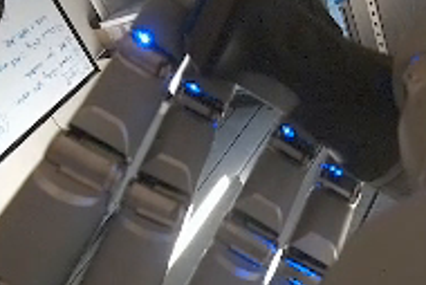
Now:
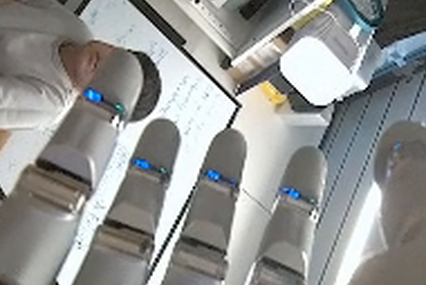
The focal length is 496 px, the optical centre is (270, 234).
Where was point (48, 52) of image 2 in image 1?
out of view
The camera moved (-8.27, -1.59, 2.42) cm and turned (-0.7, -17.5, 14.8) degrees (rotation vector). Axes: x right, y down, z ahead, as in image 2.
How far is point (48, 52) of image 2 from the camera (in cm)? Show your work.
Match in image 1: out of view, so can't triangulate
Depth ≈ 140.4 cm
